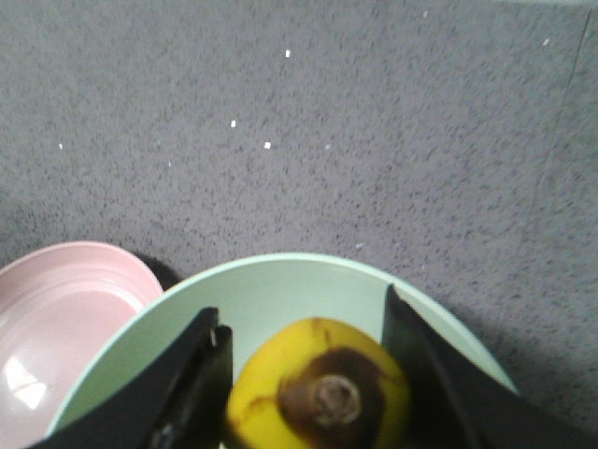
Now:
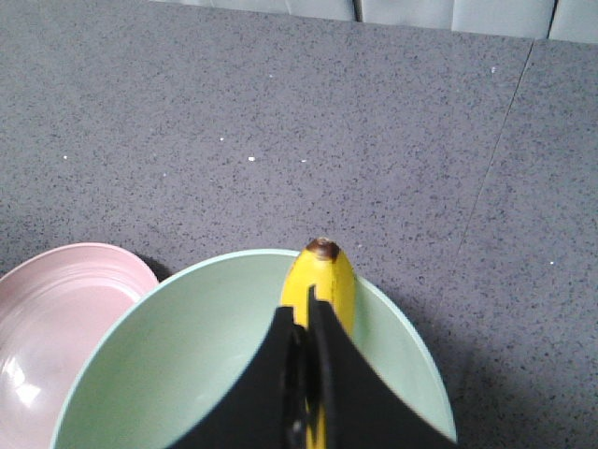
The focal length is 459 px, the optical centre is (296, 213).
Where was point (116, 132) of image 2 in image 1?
[116, 118]
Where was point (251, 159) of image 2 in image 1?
[267, 146]
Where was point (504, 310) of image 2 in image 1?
[581, 323]
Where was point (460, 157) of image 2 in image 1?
[513, 140]
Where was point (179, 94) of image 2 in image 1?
[186, 75]
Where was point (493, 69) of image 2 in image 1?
[546, 40]
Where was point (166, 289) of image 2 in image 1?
[173, 299]
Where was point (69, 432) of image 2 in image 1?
out of view
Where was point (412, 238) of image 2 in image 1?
[461, 236]
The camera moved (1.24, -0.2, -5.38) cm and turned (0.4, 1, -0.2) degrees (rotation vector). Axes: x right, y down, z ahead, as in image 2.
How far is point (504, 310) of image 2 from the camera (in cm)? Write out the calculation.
In image 1: (581, 323)
Lens distortion: small
With the camera's turn undone = (581, 323) rotated by (-0.4, -1, 0.2) degrees = (570, 326)
Disparity in x = 570 - 504 = 66 px
Pixels from centre = 570 - 296 = 274 px
Depth = (focal length * move right - pixels from centre * move ahead) / disparity = (459 * 1.24 - 274 * (-5.38)) / 66 = (569.16 - (-1474.12)) / 66 = 2043.28 / 66 = 31.0 cm
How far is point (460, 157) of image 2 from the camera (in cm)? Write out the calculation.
In image 1: (513, 140)
Lens distortion: small
With the camera's turn undone = (513, 140) rotated by (-0.4, -1, 0.2) degrees = (503, 145)
Disparity in x = 503 - 460 = 43 px
Pixels from centre = 503 - 296 = 207 px
Depth = (focal length * move right - pixels from centre * move ahead) / disparity = (459 * 1.24 - 207 * (-5.38)) / 43 = (569.16 - (-1113.66)) / 43 = 1682.82 / 43 = 39.1 cm
